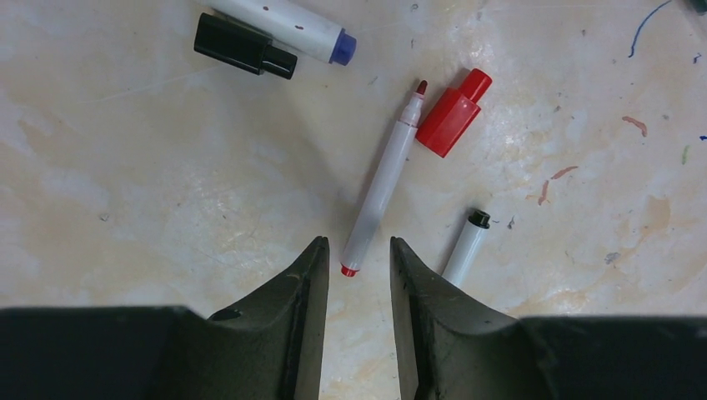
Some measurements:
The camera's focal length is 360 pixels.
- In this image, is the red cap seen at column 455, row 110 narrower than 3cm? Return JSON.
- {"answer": true}
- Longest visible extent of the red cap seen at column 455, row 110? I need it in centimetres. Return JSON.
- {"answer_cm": 3.3}
